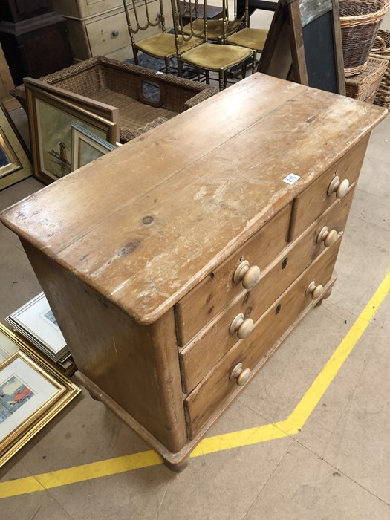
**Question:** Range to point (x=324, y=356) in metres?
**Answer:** 2.00 metres.

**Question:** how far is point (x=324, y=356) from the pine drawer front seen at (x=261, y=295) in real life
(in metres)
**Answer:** 0.50 metres.

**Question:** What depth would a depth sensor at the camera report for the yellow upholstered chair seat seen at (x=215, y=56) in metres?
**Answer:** 2.83 metres.

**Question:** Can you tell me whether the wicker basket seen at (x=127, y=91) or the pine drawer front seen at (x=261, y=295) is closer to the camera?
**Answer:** The pine drawer front.

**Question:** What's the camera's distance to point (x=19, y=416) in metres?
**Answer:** 1.87 metres.

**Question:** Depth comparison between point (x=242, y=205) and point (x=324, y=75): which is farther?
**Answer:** Point (x=324, y=75).

